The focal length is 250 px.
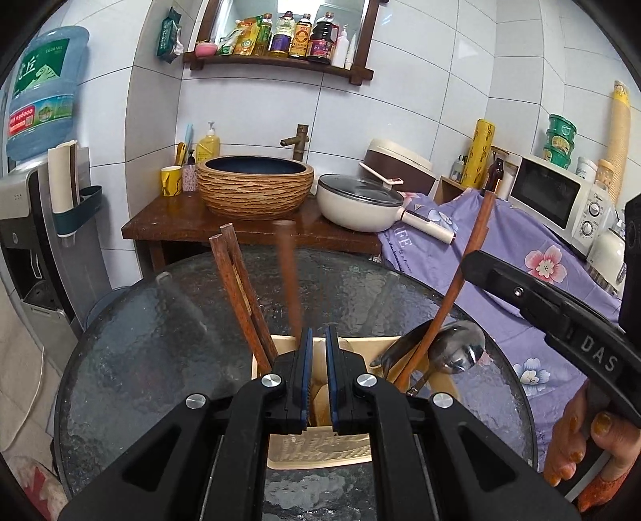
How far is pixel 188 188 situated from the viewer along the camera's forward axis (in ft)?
2.710

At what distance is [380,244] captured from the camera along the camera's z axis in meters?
0.731

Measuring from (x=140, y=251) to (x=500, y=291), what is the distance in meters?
0.915

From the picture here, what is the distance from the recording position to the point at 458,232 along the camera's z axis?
0.747 m

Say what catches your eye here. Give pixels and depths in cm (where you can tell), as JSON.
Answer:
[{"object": "purple cloth", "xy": [521, 241], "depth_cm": 65.4}, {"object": "leaning spoon", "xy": [461, 349], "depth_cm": 16.2}, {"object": "round glass counter", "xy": [140, 341]}, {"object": "holder", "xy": [281, 345], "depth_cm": 17.0}]

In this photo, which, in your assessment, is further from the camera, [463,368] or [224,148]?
[224,148]

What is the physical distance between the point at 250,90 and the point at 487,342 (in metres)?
1.146

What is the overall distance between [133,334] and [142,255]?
53.3 centimetres

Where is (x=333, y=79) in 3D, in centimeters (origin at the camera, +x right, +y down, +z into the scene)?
(5.5, -79.0, 80.1)

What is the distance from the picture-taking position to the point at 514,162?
766 mm

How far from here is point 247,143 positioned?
0.904 meters

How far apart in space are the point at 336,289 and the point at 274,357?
0.351 m

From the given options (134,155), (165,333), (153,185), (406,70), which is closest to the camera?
(165,333)

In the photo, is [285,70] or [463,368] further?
[285,70]

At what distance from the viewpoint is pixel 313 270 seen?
1.785 feet

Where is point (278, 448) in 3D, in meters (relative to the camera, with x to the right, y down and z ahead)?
(-0.032, 0.139, 0.152)

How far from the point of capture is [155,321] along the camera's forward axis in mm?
330

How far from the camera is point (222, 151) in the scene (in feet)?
2.951
